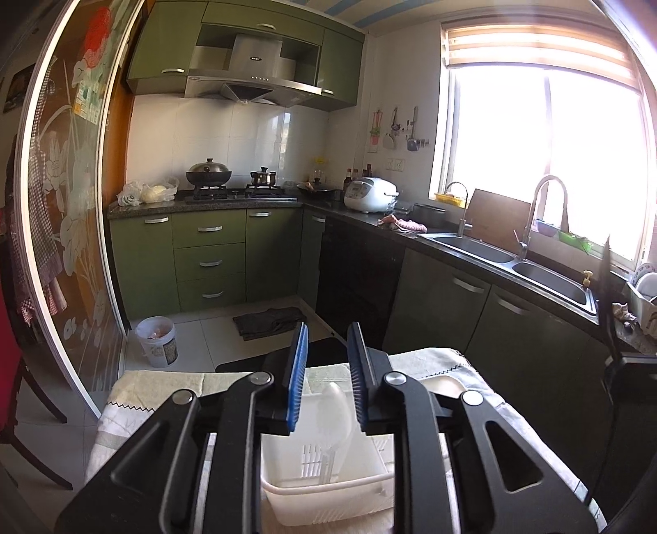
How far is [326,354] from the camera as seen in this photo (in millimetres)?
1408

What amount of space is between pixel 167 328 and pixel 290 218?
1.037m

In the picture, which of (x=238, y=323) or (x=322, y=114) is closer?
(x=238, y=323)

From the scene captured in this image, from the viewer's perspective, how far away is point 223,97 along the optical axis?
1.517 m

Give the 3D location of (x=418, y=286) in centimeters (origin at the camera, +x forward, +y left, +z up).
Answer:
(96.5, -36.7, -6.8)

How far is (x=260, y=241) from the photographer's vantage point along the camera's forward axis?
5.239 feet

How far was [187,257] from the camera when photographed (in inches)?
53.61

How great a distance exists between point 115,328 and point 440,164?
222.8 cm

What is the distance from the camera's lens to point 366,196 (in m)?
1.389

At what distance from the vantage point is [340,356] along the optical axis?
1.398m

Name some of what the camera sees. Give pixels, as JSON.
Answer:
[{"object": "black stand", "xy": [606, 296]}, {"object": "white slotted utensil basket", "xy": [288, 491]}, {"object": "double sink", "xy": [546, 279]}, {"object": "white spoon", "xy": [335, 411]}]

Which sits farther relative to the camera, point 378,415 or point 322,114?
point 322,114

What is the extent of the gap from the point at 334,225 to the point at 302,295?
0.675m

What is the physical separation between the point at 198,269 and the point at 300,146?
135.8 centimetres

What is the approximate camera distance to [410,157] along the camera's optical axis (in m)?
1.528

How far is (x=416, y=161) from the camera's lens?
149.9 cm

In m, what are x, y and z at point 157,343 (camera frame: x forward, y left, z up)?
(1.043, 0.861, -0.380)

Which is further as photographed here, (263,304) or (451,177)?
(263,304)
